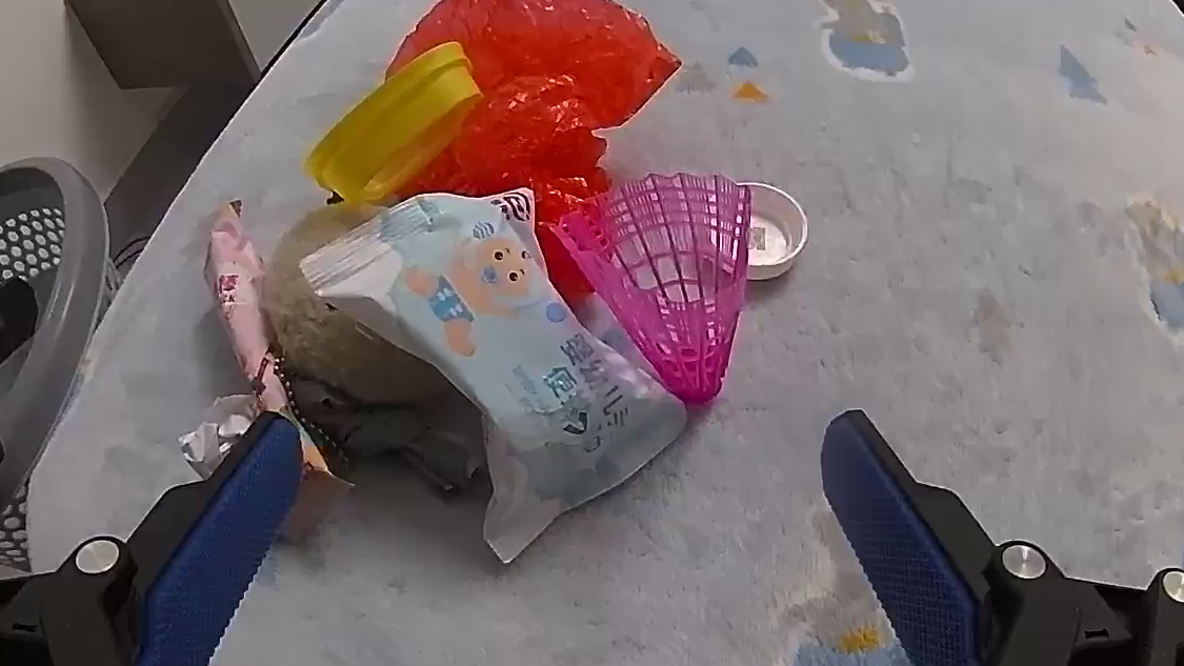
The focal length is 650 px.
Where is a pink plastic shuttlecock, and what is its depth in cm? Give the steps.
Pixel: (661, 246)
Edge pixels: (619, 321), (748, 228)
Size in pixels = √((748 − 619)² + (321 − 228)²) = 159 px
Actual size ≈ 4.6 cm
Distance = focal length × actual size / size in pixels = 650 × 4.6 / 159 = 18.8 cm
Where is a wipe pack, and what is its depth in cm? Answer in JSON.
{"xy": [444, 275], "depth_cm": 17.1}
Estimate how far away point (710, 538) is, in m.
0.182
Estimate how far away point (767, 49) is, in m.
0.319
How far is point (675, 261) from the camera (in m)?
0.194
